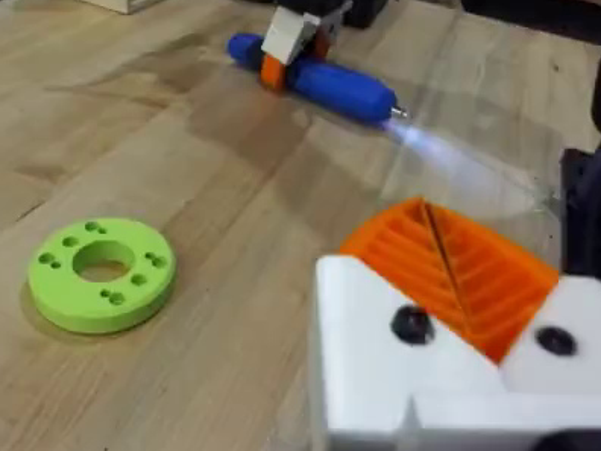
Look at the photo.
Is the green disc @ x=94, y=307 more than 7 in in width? no
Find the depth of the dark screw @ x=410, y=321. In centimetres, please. about 10.9 cm
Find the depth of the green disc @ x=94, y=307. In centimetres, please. about 32.3 cm
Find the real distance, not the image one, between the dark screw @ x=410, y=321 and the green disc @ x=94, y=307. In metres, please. about 0.257 m
